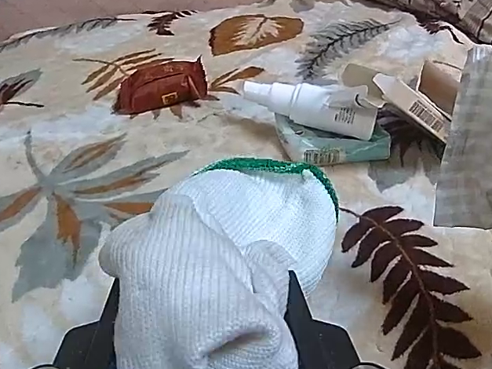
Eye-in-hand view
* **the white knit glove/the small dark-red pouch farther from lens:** The small dark-red pouch
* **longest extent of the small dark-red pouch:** 3.0 inches
